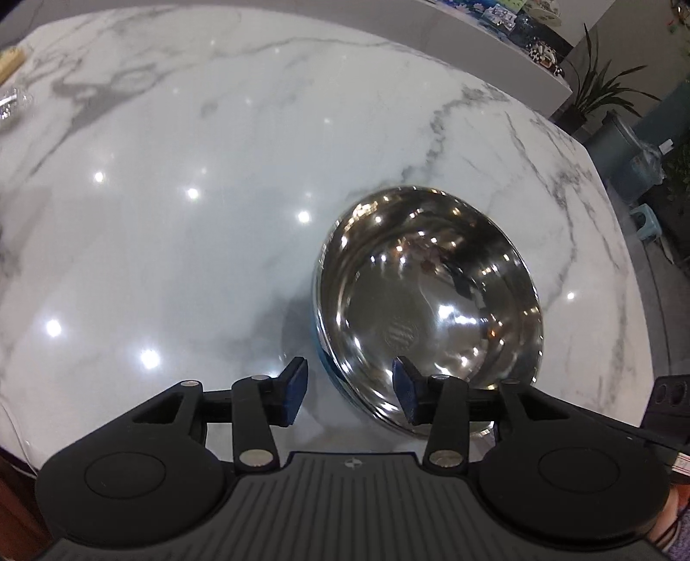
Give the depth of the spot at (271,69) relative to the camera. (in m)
0.278 m
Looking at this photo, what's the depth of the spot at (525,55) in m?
1.013 m
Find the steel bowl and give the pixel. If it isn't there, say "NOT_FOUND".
(428,311)
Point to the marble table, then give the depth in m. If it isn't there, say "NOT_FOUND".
(172,181), 0.199 m
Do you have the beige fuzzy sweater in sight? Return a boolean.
false
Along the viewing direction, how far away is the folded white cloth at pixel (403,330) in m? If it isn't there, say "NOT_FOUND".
NOT_FOUND
